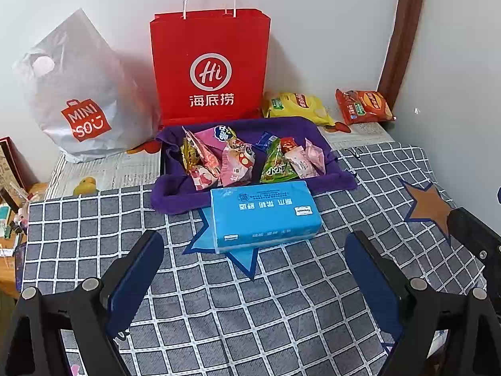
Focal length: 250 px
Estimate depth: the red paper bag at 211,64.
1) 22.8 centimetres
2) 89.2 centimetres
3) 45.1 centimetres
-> 3) 45.1 centimetres
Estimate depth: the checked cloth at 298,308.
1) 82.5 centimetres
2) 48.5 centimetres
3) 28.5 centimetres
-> 3) 28.5 centimetres
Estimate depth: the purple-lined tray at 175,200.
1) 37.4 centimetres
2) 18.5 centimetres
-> 1) 37.4 centimetres
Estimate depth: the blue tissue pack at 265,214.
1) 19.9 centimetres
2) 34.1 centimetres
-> 2) 34.1 centimetres
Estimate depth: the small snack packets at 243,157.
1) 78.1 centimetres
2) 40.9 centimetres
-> 2) 40.9 centimetres
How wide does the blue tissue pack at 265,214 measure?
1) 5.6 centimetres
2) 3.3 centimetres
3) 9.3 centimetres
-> 3) 9.3 centimetres
